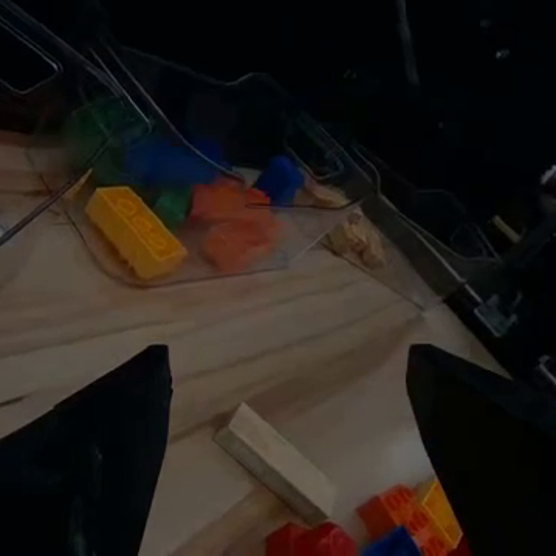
Compared with the jaws, the yellow brick at <149, 248> is off to the left.
The forward offset of the yellow brick at <149, 248> from the gripper's fingertips along the tool axis is 220 mm.
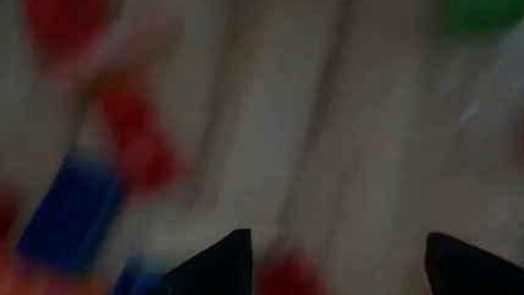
Compared with the jaws, the blue block at <67, 225> is off to the left.
The forward offset of the blue block at <67, 225> from the gripper's fingertips along the tool axis is 108 mm.
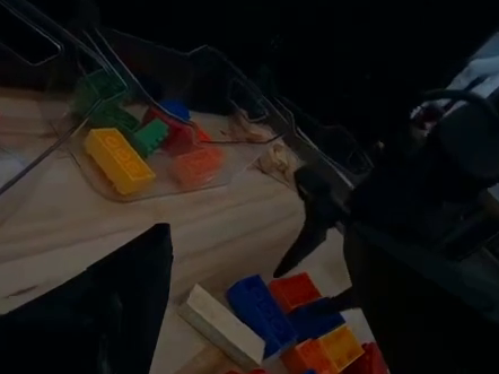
Compared with the jaws, the orange brick at <295, 292> is off to the right.
The forward offset of the orange brick at <295, 292> from the gripper's fingertips along the tool axis is 211 mm.
